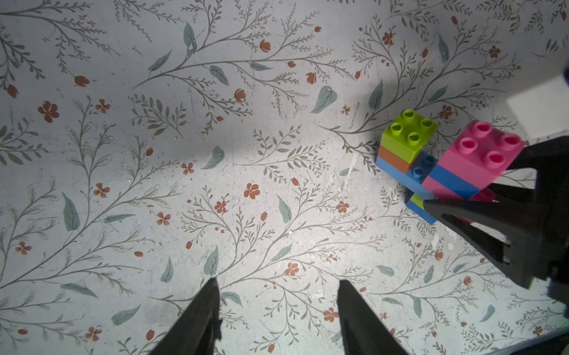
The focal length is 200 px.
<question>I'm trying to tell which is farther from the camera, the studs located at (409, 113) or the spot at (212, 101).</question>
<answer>the spot at (212, 101)</answer>
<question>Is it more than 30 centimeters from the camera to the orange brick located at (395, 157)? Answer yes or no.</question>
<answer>no</answer>
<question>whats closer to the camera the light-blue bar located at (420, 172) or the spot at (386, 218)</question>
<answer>the light-blue bar located at (420, 172)</answer>
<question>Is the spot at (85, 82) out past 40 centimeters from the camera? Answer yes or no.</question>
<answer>no</answer>
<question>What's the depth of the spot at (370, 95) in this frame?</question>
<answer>22.2 centimeters</answer>
